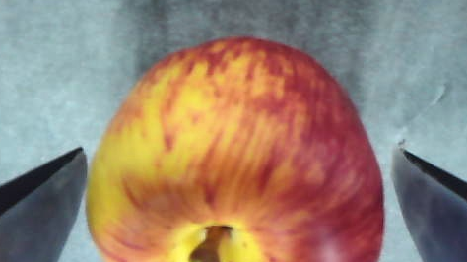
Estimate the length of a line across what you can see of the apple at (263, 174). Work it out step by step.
Physical span: about 6.6 cm
Opposite edges: (90, 174), (380, 174)
Span in pixels = 380 - 90 = 290 px
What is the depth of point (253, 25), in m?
0.142
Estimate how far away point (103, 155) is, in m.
0.098
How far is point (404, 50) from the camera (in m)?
0.141
